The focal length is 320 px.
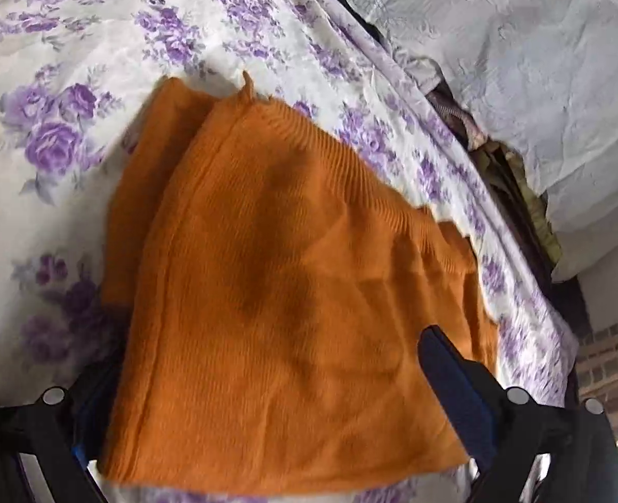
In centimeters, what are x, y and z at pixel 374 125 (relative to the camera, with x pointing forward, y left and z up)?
(26.9, -6.1, 11.3)

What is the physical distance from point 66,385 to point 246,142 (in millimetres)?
123

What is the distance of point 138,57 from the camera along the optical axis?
0.117 meters

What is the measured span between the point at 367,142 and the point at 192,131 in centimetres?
18.3

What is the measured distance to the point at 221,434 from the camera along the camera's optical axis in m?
0.083

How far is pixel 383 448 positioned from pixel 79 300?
14.0cm

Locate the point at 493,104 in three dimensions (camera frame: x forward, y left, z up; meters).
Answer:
(0.422, -0.313, 0.239)

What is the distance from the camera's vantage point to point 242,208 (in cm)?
12.4

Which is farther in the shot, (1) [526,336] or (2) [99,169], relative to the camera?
(1) [526,336]

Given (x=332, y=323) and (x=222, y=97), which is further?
(x=222, y=97)

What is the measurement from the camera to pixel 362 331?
14.2 cm

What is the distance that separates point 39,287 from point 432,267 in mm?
235

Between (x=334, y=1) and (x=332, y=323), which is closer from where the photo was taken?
(x=332, y=323)

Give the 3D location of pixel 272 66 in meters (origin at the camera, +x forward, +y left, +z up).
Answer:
(0.206, 0.025, 0.137)

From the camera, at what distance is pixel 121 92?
10.7 cm

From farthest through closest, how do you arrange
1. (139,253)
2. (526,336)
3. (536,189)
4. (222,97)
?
(536,189), (526,336), (222,97), (139,253)

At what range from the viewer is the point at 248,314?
0.106 m

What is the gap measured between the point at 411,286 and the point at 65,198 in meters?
0.186

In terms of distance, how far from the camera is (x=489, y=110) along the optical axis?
1.418 ft

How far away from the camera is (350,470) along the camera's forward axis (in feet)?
0.366

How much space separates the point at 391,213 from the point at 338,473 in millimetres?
160

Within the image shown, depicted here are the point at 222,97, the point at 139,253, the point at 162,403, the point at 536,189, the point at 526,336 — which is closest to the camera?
the point at 162,403

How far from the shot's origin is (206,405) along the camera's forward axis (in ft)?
0.272
